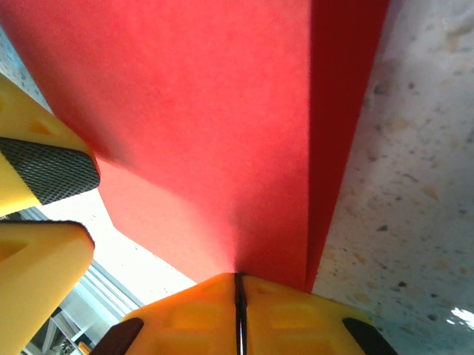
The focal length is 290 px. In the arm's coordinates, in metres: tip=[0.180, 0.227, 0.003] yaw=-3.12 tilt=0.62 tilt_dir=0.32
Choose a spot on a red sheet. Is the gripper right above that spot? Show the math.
Red sheet: pixel (187, 92)
Where the gripper would land: (243, 286)
Error right in the picture ≈ -0.012 m
Error up in the picture ≈ 0.062 m
Picture right, in the arm's axes = (cos(yaw), sin(yaw)) = (cos(-3.12), sin(-3.12)) = (-1.000, -0.022)
Picture up, in the arm's axes = (-sin(yaw), cos(yaw)) = (0.022, -1.000)
Move = error right · picture right + error up · picture up = -0.012 · (-1.000, -0.022) + 0.062 · (0.022, -1.000) = (0.013, -0.062) m
New position = tip + move = (0.180, 0.227) + (0.013, -0.062) = (0.193, 0.165) m
Length of the move = √(0.013² + (-0.062)²) = 0.063 m
Lined up (within 0.02 m)? 0.063 ≥ 0.02, so no
